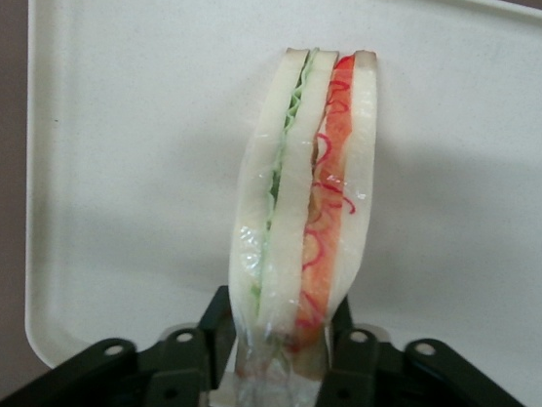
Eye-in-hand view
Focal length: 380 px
Straight-line range from the fingertips to the sandwich @ (304, 209): 5.2 cm.
To line up with the tray @ (125, 140), the gripper must shift left.
The up/down offset of the tray @ (125, 140) from the tool axis, in the gripper's own frame, is 6.8 cm up.
Depth-wise, along the approach, the tray @ (125, 140) lies in front of the fingers by 5.8 cm.
